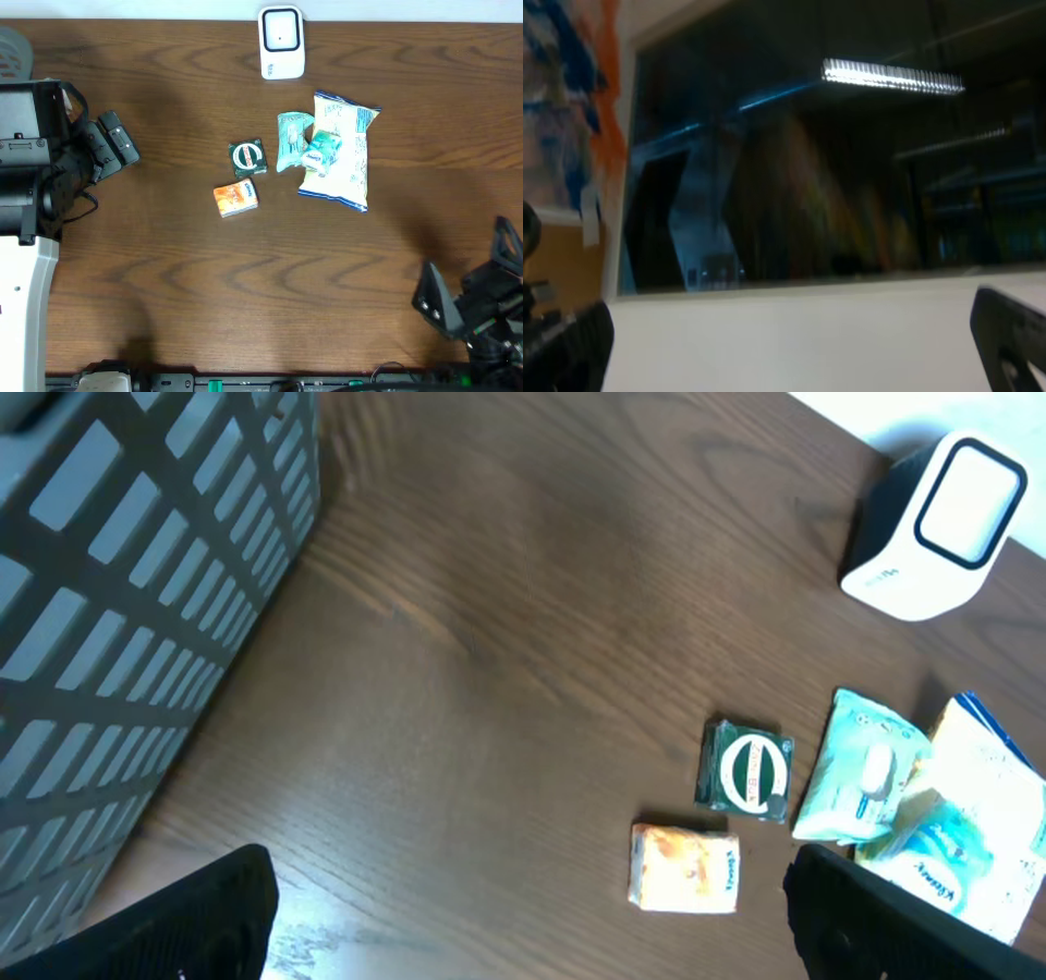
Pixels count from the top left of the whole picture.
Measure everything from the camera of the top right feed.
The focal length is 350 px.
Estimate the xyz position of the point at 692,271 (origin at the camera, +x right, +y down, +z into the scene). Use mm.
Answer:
(-253, 208, 971)

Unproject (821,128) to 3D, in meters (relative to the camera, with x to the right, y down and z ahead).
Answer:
(0.088, -0.165, 0.855)

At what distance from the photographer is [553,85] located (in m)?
1.048

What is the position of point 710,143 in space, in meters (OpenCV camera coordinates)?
(-0.221, -0.156, 1.045)

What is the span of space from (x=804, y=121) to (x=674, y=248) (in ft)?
1.708

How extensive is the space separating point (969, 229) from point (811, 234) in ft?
1.054

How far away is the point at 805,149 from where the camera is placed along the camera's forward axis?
864 millimetres

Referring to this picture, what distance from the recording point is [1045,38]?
0.640m

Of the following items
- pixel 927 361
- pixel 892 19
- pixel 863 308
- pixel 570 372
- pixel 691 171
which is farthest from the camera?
pixel 691 171

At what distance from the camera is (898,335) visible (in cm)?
62.7

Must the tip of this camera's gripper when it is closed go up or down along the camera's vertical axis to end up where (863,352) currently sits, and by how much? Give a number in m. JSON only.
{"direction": "down", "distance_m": 0.255}

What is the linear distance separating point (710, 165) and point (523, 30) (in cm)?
68.3

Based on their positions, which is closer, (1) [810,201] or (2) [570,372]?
(2) [570,372]

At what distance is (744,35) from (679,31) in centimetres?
28.9

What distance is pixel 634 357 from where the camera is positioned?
37.95 inches

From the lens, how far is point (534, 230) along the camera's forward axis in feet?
1.403

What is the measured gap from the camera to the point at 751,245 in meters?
0.884

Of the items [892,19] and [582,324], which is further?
[892,19]

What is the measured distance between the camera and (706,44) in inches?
44.88

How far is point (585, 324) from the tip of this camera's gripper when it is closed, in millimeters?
48

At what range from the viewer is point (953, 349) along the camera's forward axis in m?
0.579

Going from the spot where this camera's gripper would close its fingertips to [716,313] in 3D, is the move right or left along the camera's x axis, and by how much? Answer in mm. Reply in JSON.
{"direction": "left", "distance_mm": 163}

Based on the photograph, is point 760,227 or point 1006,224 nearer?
point 1006,224

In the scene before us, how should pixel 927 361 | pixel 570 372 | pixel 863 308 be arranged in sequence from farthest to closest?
1. pixel 863 308
2. pixel 927 361
3. pixel 570 372

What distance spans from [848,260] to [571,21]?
114.1 centimetres

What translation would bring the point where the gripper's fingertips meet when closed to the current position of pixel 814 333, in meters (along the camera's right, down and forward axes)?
(0.061, 0.242, 0.615)

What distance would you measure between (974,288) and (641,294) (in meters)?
0.868
